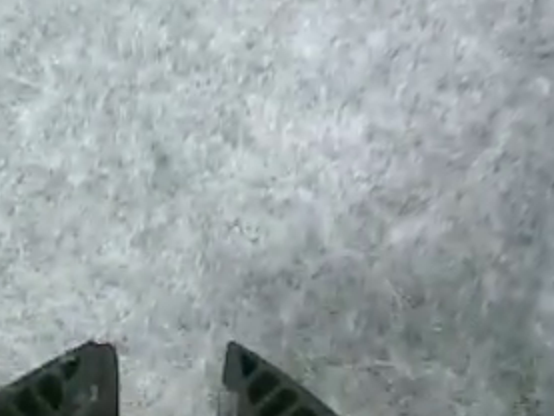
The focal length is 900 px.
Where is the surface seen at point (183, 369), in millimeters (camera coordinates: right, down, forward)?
(-19, 33, 181)

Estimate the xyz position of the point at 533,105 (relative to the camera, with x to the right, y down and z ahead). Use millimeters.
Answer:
(51, -21, 188)

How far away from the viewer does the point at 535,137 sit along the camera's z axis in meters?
0.190

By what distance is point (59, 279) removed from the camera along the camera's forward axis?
0.172 metres

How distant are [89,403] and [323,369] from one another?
78 millimetres

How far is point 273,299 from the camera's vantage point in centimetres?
18.3

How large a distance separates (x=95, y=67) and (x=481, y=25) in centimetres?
7.6

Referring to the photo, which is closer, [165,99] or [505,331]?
[165,99]

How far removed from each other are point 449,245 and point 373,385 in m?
0.033

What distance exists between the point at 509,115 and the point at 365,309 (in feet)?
0.159

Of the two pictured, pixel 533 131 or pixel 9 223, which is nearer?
pixel 9 223

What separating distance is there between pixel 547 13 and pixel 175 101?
7.6cm

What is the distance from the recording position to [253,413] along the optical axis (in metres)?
0.117

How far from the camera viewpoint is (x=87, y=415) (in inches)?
4.60

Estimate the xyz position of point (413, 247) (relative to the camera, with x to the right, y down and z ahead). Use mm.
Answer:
(28, 8, 188)

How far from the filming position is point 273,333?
0.184 meters

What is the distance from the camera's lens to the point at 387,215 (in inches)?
7.29

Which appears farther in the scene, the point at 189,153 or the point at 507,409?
the point at 507,409

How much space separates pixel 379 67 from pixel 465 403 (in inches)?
2.90

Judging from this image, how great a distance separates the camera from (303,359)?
0.186 meters

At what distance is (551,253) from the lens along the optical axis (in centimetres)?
19.5
